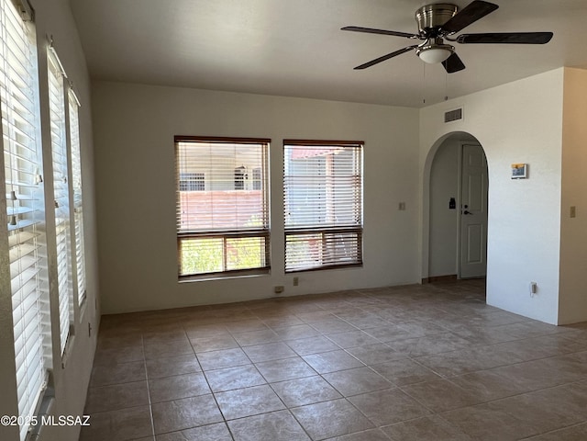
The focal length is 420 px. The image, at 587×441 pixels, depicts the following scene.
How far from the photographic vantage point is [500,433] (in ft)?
7.72

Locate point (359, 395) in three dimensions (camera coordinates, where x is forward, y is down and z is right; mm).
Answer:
(2801, 1179, 442)

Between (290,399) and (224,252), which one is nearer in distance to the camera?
(290,399)

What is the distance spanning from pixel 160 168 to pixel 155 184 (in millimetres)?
187

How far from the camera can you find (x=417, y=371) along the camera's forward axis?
317cm

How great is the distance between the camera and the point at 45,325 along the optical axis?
5.30 ft

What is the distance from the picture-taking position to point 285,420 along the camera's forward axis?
2500mm

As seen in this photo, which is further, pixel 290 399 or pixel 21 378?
pixel 290 399

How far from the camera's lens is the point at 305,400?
108 inches

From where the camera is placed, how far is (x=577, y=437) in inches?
91.0

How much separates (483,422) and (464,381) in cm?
53

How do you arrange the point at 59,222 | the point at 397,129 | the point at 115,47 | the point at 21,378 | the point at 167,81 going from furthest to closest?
the point at 397,129 > the point at 167,81 > the point at 115,47 > the point at 59,222 > the point at 21,378

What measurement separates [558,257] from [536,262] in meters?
0.26

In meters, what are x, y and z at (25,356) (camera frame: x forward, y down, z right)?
(1.31, 0.43, -0.85)

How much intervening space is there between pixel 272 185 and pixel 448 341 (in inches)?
107

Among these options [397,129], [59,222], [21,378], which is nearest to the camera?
[21,378]

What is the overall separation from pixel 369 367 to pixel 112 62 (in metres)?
3.52

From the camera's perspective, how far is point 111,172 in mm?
4617

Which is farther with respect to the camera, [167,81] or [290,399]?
[167,81]

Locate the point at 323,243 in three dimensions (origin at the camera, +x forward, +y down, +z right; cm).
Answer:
(567, 31, 41)

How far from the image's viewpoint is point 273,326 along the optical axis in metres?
4.26

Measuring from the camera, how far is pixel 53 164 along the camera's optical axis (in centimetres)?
204

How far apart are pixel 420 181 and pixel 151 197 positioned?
3.75m
